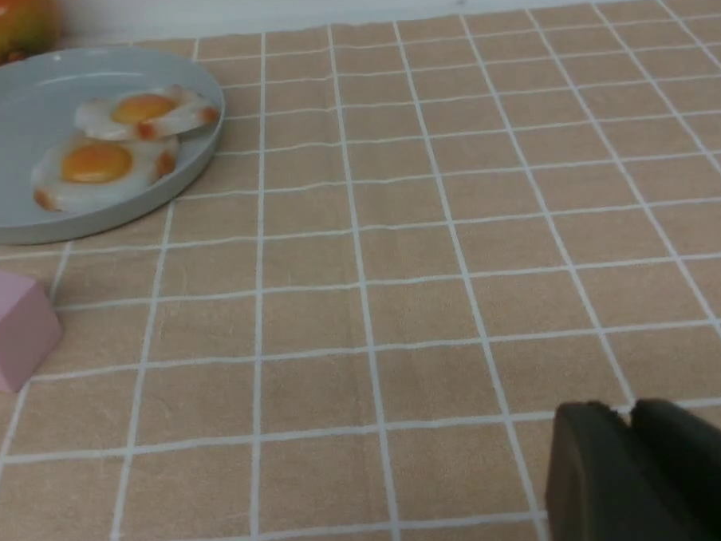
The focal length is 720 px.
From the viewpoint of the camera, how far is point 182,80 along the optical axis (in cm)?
46.1

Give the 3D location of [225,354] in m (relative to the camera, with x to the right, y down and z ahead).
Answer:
(-0.057, 0.036, 0.304)

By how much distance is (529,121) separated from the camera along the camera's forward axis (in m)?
0.43

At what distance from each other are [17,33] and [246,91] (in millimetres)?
154

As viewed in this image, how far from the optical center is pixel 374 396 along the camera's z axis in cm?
28.5

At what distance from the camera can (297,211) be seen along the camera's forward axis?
0.37 meters

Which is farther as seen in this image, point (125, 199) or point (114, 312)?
point (125, 199)

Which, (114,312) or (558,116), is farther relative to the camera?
(558,116)

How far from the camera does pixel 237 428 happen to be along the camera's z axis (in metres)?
0.28

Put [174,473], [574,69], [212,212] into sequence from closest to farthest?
[174,473]
[212,212]
[574,69]

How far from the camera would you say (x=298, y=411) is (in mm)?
281

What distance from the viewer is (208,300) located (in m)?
0.33

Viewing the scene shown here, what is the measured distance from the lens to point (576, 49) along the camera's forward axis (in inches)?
19.45

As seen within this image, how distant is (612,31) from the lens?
20.18 inches

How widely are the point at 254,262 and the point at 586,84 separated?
0.25 meters

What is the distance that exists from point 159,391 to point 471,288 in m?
0.14

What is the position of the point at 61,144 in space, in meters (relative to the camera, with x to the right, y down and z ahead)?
(-0.172, -0.073, 0.410)

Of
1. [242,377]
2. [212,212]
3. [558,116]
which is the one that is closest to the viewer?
[242,377]

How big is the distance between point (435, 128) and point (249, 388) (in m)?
0.21

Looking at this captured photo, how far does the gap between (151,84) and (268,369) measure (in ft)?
0.84

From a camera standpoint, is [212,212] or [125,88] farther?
[125,88]

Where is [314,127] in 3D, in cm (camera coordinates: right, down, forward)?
(-2.8, -8.6, 43.4)

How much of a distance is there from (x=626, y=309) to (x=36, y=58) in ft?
1.28
